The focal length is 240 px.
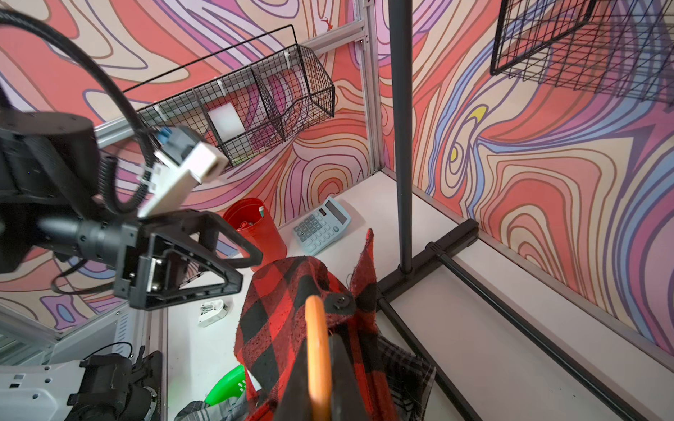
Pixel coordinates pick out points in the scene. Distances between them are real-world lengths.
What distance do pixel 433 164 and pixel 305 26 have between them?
1.438 feet

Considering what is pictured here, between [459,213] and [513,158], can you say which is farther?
[459,213]

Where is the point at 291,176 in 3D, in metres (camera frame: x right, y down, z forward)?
(-0.140, -0.095, 0.718)

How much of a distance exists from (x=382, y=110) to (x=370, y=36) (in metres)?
0.180

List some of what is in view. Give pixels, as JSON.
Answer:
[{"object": "orange hanger", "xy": [318, 343]}]

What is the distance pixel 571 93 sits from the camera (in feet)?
1.191

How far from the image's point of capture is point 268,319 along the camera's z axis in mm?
234

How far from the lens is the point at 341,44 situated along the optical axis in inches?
23.03

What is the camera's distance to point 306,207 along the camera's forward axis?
802 mm

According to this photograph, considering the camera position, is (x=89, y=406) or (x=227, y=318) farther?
(x=227, y=318)

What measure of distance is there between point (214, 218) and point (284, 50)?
41.1 cm

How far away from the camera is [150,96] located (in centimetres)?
46.1

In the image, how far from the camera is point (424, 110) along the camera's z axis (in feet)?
1.970

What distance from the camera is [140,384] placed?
452 mm

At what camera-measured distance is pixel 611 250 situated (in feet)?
1.316

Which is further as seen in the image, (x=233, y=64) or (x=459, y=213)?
(x=459, y=213)

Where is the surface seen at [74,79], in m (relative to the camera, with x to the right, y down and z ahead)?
(-0.460, -0.215, 0.399)

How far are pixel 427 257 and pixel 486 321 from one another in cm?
13.9
